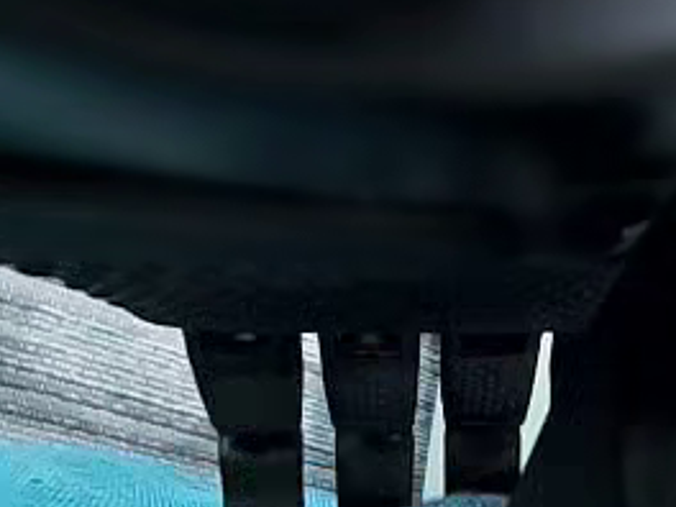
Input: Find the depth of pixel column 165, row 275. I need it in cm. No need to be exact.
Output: 8 centimeters
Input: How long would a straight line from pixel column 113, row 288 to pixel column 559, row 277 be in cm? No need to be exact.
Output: 4 centimeters
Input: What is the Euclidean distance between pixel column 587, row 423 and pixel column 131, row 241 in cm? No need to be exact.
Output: 4 centimeters
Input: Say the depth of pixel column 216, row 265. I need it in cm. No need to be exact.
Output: 7 centimeters
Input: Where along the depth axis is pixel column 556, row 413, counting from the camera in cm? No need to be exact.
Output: 7 centimeters
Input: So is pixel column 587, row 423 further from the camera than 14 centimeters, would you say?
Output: no
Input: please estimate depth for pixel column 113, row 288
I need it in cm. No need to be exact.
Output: 8 centimeters
